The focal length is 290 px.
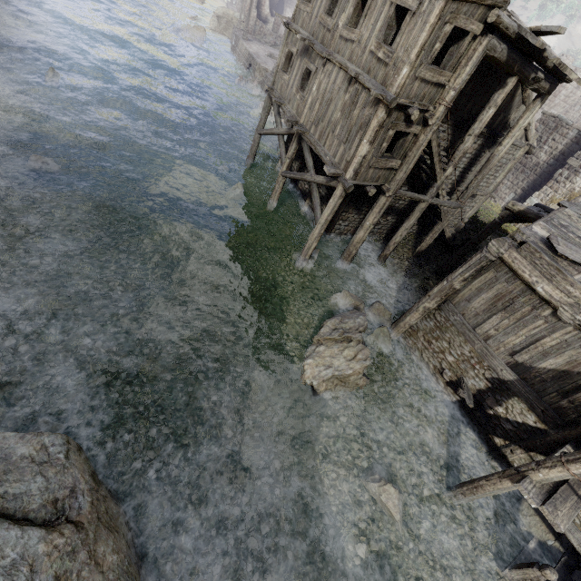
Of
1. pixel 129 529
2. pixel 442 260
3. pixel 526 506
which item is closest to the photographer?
pixel 129 529

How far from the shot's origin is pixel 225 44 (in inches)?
1618

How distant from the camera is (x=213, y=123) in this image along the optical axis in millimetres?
22281

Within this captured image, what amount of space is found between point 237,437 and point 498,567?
24.6 ft

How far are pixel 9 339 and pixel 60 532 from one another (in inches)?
212

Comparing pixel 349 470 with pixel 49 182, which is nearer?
pixel 349 470

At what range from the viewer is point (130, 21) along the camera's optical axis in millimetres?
33312

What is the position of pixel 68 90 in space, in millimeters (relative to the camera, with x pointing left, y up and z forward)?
(13908, 12543, 18203)

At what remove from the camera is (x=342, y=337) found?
945cm

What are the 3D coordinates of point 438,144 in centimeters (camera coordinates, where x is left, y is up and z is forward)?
(-559, 552, 1101)

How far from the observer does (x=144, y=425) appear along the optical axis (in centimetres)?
739

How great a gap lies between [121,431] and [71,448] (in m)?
1.35

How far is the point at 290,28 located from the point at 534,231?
46.5 ft

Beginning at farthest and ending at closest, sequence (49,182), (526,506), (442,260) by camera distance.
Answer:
1. (442,260)
2. (49,182)
3. (526,506)

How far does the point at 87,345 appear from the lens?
823cm

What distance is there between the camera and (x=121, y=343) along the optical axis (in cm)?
862

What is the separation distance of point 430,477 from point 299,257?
9456 millimetres

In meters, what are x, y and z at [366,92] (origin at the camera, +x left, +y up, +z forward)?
(-2.56, 6.69, 9.80)

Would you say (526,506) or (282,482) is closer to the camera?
(282,482)

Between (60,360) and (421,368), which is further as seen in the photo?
(421,368)

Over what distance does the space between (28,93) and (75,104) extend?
6.93 feet

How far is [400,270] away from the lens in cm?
1538

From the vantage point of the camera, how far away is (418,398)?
34.3ft
